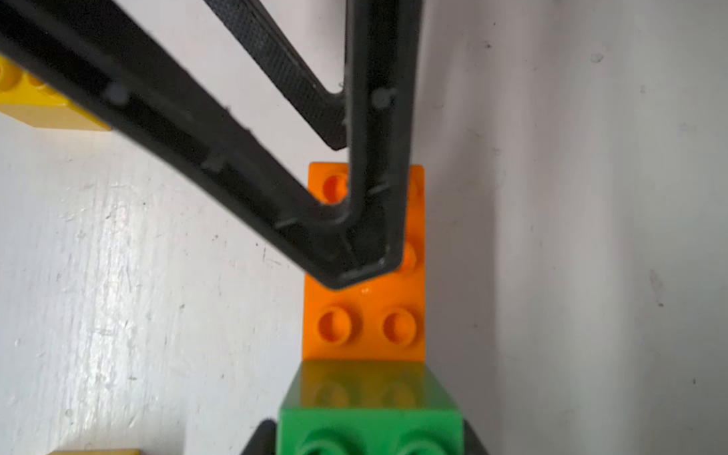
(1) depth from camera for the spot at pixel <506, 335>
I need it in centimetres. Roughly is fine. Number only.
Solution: 18
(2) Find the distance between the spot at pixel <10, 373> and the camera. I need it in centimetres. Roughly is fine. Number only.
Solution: 17
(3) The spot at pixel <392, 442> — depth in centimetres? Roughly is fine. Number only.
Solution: 8
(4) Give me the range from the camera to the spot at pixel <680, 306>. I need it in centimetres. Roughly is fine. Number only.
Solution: 18
